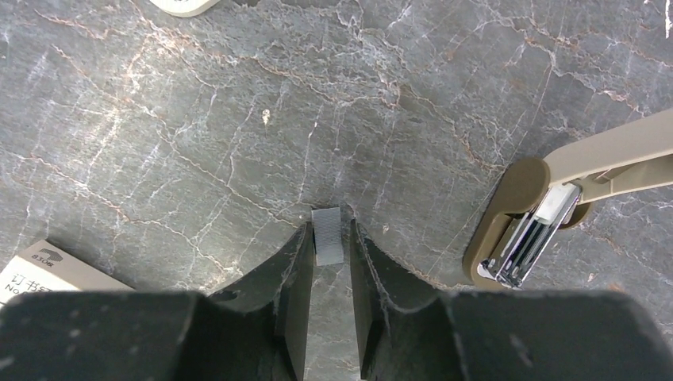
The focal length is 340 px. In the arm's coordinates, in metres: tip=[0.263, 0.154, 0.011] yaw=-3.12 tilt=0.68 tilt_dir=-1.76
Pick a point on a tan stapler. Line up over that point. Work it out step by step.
Tan stapler: pixel (617, 162)
Where the gripper would land: (330, 228)
Gap right in the image ~ 0.090 m
Gap up in the image ~ 0.034 m
Image right, in the arm's axes = (cos(yaw), sin(yaw)) = (cos(-3.12), sin(-3.12)) = (-1.000, -0.022)
Image up, in the arm's axes = (-sin(yaw), cos(yaw)) = (0.022, -1.000)
Move = gap right * image right + gap up * image up = 0.090 * (-1.000, -0.022) + 0.034 * (0.022, -1.000) = (-0.089, -0.036) m
Goal = tip + move = (0.263, 0.154) + (-0.089, -0.036) = (0.174, 0.118) m
Length of the move = sqrt((-0.089)**2 + (-0.036)**2) = 0.096 m
Lined up before moving (within 0.02 m)? 0.096 >= 0.02, so no
